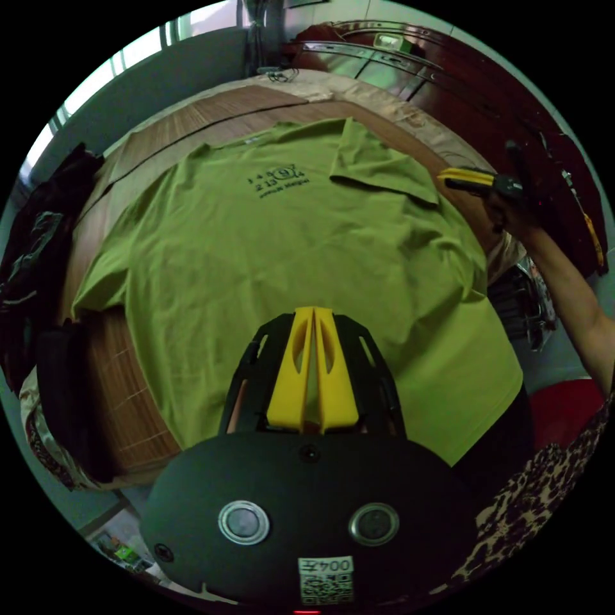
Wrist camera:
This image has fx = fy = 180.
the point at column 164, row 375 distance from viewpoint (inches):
9
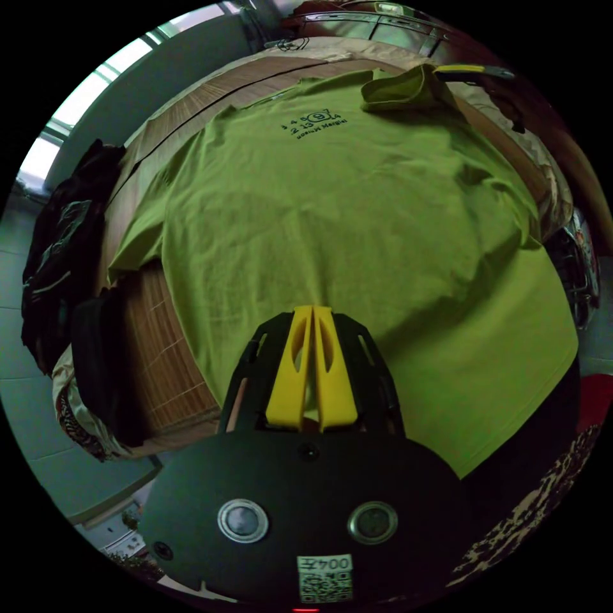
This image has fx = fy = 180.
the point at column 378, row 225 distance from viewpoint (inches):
9
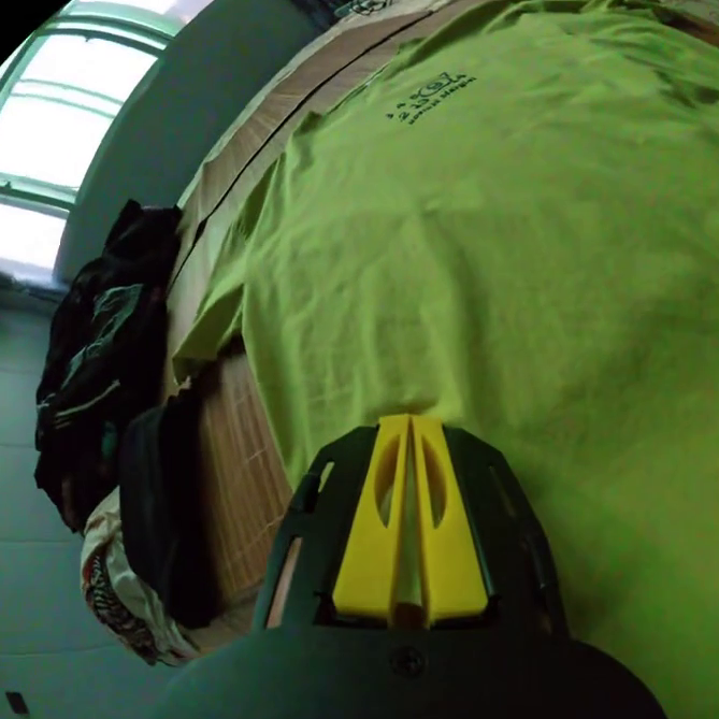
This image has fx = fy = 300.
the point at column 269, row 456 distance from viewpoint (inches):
13
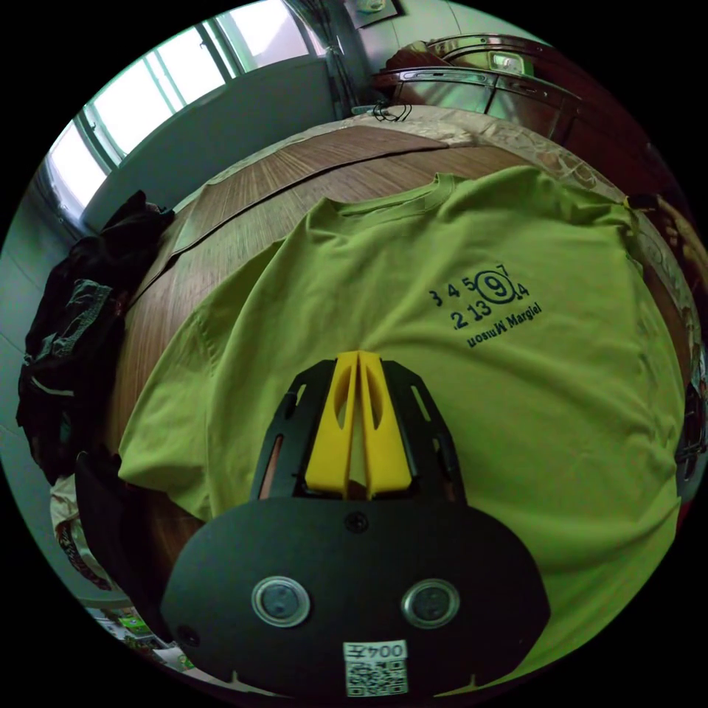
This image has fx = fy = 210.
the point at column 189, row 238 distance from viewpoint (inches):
16
